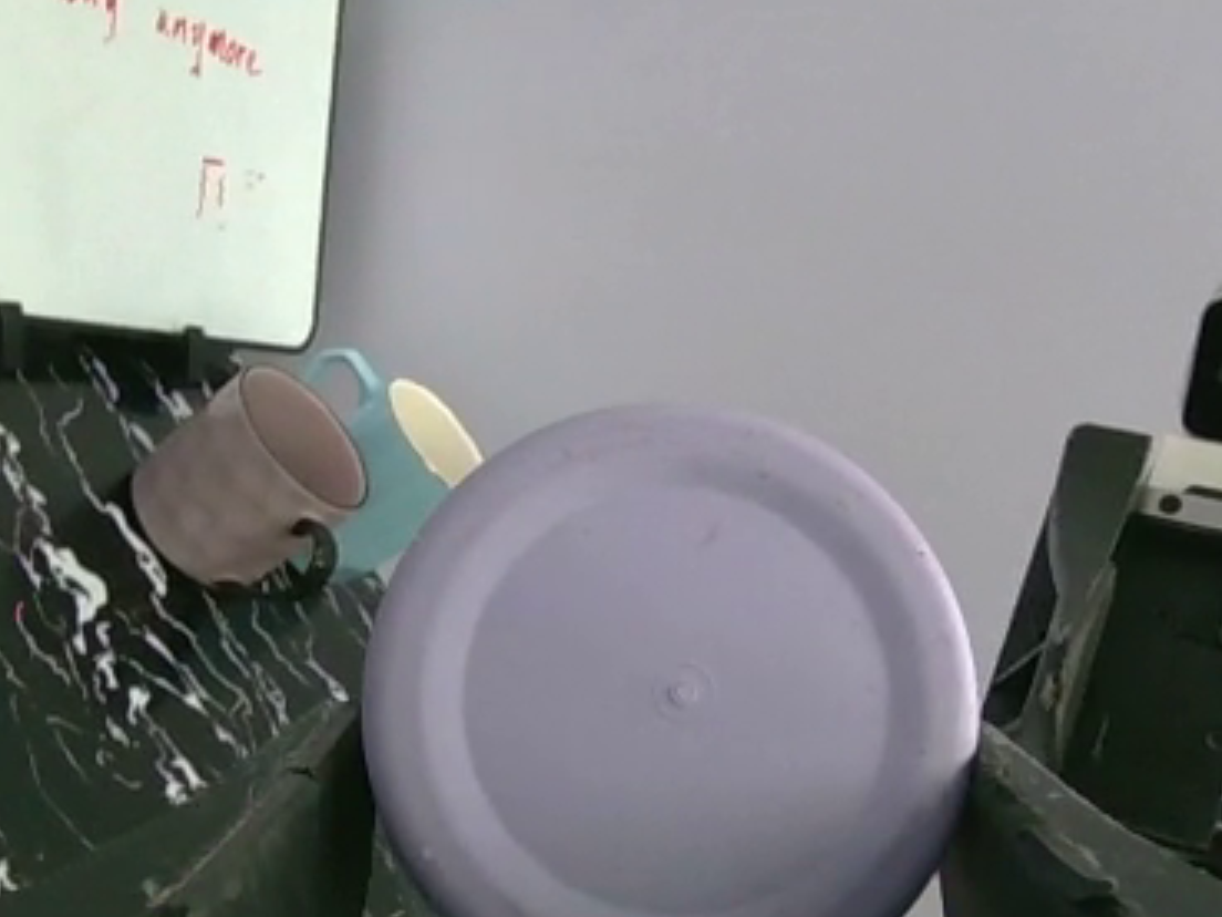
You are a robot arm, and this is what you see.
### Trimming the picture from its right side, which would disappear sooner: the mauve cup @ (230, 500) or the light blue cup @ (416, 443)?
the light blue cup

### After a left-right flip of the image, is the light blue cup @ (416, 443) to the right or left of the mauve cup @ (230, 500)?
left

